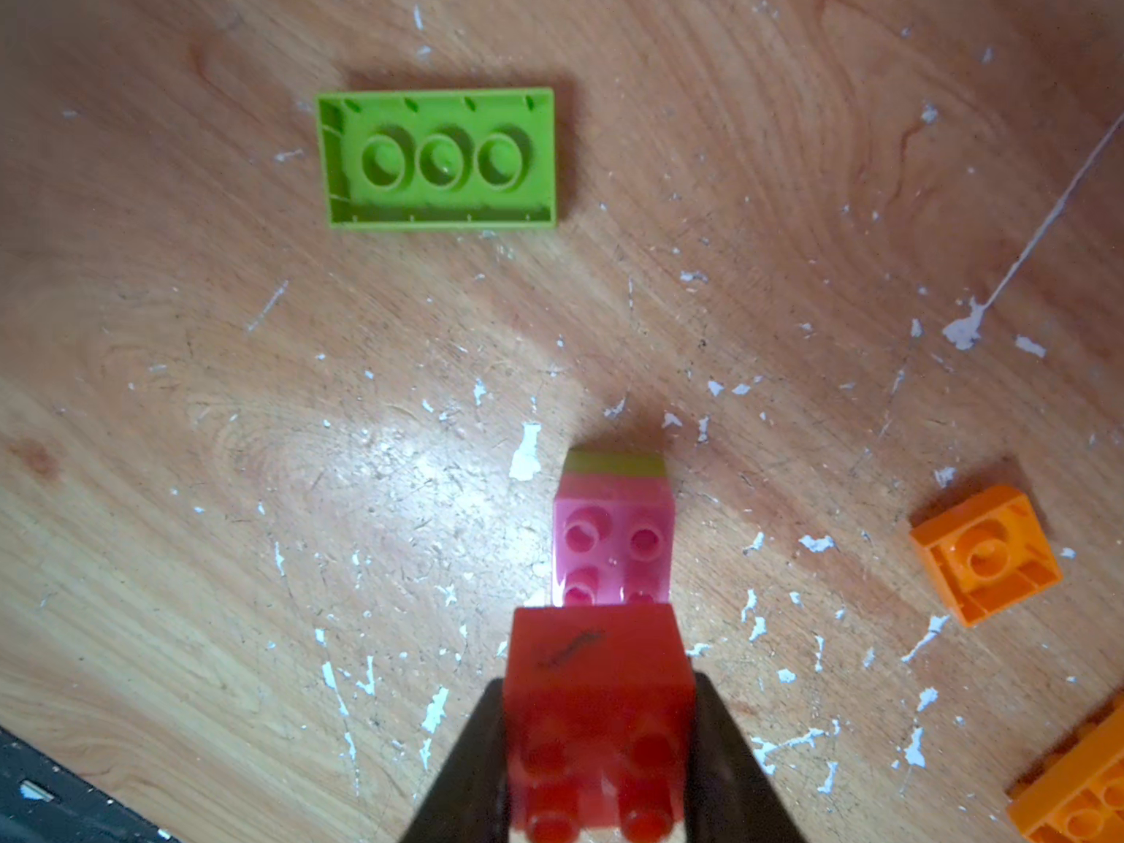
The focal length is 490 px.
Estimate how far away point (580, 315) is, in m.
0.154
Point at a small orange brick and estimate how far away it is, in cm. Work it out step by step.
Location: (985, 550)
Edges: (961, 503), (1012, 604)
Span in pixels = √((1012 - 961)² + (604 - 503)²) = 113 px
Actual span ≈ 3.4 cm
Depth = focal length · actual span / span in pixels = 490 · 3.4 / 113 = 14.7 cm
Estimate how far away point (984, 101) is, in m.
0.136
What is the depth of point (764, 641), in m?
0.177
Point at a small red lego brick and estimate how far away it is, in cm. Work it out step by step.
Location: (600, 681)
Edges: (506, 730), (691, 723)
Span in pixels = √((691 - 506)² + (730 - 723)²) = 185 px
Actual span ≈ 3.0 cm
Depth = focal length · actual span / span in pixels = 490 · 3.0 / 185 = 7.9 cm
